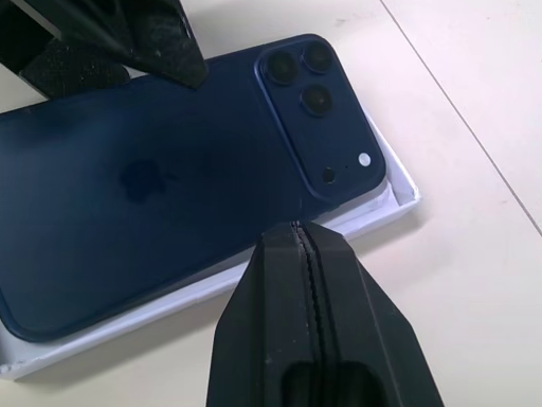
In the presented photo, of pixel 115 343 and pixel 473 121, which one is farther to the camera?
pixel 473 121

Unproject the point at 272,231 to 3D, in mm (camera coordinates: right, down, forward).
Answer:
(0, 6, 87)

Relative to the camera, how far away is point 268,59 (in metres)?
0.177

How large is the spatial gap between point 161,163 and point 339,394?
10.7cm

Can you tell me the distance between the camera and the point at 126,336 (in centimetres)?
14.8

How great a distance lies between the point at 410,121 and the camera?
244mm

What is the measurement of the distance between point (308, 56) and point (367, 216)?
0.076m

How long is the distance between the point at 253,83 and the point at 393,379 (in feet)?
0.455

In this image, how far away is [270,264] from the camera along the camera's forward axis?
73 millimetres

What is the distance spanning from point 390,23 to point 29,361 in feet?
0.885

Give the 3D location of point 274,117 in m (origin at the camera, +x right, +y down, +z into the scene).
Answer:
(0.001, -0.035, 0.172)

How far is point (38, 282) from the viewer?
12.8 cm

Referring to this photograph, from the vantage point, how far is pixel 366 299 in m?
0.068

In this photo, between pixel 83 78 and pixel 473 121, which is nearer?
pixel 83 78

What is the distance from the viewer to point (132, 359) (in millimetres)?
145

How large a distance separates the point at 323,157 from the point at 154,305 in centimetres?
8.9

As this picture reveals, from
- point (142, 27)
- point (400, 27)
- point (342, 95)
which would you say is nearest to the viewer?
point (142, 27)

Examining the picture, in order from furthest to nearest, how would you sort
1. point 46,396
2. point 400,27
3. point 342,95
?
point 400,27 > point 342,95 > point 46,396

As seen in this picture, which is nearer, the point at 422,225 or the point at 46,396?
the point at 46,396

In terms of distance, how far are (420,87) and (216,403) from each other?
0.806 ft

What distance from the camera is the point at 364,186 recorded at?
7.11 inches

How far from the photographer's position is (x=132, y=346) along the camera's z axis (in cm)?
14.7

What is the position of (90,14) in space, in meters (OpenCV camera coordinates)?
(-0.039, -0.041, 0.088)
